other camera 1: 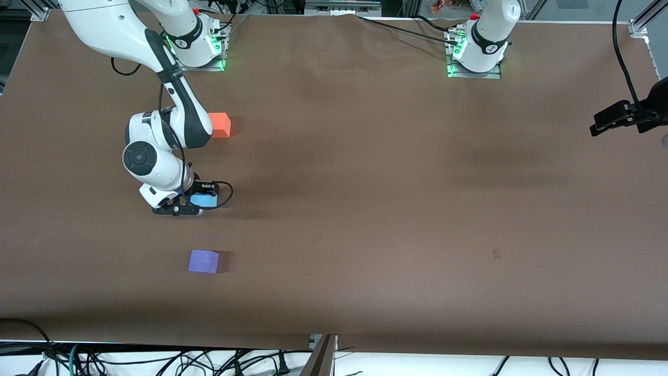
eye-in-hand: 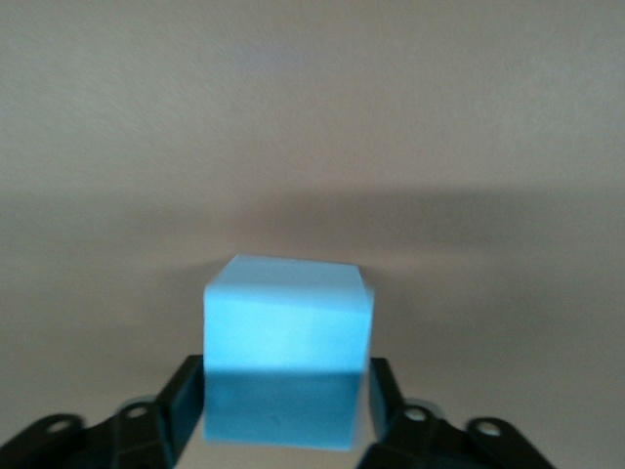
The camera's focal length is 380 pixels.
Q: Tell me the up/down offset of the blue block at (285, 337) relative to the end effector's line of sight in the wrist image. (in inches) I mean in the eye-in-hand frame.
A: up 1.0
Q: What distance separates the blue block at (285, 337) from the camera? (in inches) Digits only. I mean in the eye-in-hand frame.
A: 5.3
